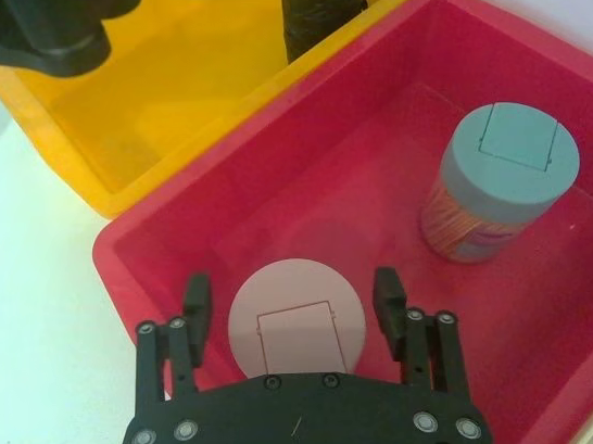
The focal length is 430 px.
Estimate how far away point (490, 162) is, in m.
0.173
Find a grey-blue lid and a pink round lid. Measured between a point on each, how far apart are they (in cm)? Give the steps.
Grey-blue lid: at (511, 159), depth ~ 17.2 cm
Pink round lid: at (297, 321), depth ~ 15.3 cm
Gap in the image plane ~ 10.7 cm
Depth gap = 17.2 - 15.3 = 1.9 cm
Straight-line distance = sqrt(gap in the image plane**2 + depth gap**2) = sqrt(10.7**2 + 1.9**2) = 10.9 cm
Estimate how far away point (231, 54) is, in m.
0.326
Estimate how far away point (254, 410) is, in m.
0.104
